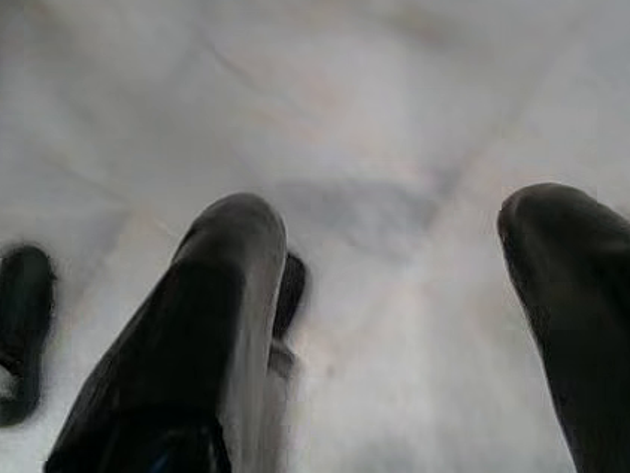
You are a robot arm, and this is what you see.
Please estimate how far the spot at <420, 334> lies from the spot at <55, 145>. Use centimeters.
43.3 centimeters
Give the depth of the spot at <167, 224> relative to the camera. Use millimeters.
631 millimeters
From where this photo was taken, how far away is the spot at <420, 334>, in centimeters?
63.5 centimeters
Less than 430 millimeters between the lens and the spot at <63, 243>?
no
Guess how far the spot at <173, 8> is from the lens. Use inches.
24.0 inches
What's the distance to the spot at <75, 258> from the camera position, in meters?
0.639 meters
